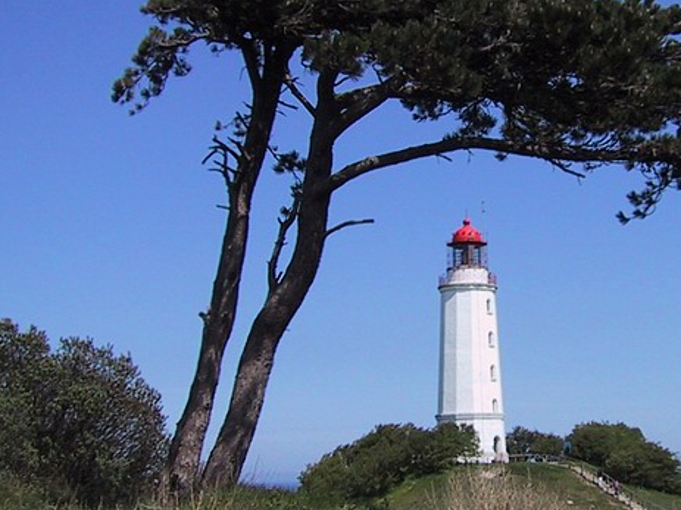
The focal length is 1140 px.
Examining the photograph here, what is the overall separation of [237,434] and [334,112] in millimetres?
3581

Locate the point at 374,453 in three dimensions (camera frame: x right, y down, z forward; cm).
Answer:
(66, 383, 2218)

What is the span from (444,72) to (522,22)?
999 mm

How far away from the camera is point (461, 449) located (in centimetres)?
2151

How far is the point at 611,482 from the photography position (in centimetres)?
2533

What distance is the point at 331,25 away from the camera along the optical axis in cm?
1222

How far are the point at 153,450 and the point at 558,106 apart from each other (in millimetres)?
7445

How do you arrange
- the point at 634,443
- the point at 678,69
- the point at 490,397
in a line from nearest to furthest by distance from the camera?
the point at 678,69 → the point at 634,443 → the point at 490,397

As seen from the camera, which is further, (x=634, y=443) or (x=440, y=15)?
(x=634, y=443)

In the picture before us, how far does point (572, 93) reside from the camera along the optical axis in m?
11.9

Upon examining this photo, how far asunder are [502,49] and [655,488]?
57.2 feet

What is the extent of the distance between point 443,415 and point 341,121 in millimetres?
23020

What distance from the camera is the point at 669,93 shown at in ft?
37.8

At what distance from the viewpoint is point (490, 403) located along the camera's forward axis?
34000mm

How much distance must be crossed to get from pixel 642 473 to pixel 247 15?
1872 centimetres

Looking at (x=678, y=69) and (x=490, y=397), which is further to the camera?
(x=490, y=397)

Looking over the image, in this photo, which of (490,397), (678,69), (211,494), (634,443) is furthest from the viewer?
(490,397)

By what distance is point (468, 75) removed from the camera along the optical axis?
11186 millimetres

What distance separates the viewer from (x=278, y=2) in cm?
1180

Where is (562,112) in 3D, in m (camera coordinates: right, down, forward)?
(2.36, -1.52, 11.95)

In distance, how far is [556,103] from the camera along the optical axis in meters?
11.9

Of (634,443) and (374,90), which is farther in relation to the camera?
(634,443)

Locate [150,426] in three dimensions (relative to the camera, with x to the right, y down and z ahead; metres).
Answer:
(-2.54, 2.31, 15.81)
